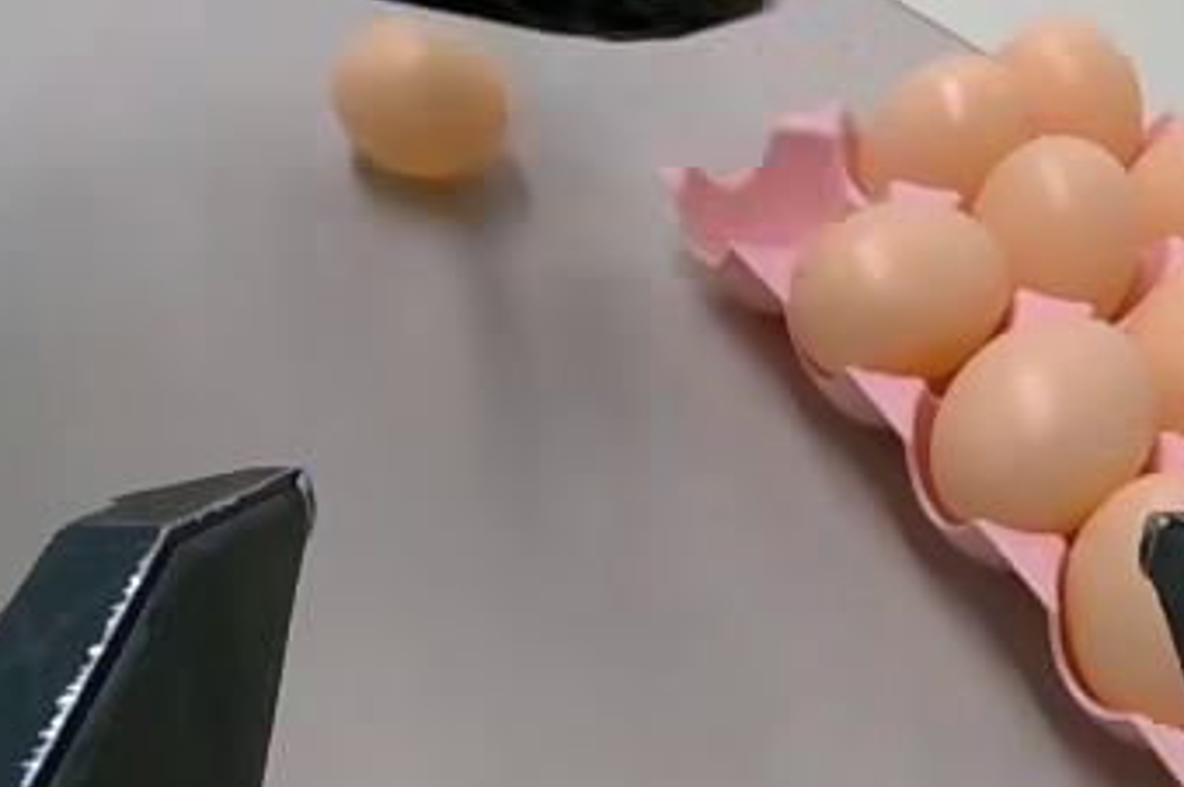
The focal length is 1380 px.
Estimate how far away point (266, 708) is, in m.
0.091
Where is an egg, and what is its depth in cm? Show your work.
Position in the image: (1042, 426)
Edges: (951, 512), (1131, 343)
Span in pixels = √((1131 − 951)² + (512 − 343)²) = 247 px
True span ≈ 4.9 cm
Depth = focal length × true span ÷ span in pixels = 1380 × 4.9 ÷ 247 = 27.4 cm
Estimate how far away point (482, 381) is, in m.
0.318
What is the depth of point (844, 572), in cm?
29.2
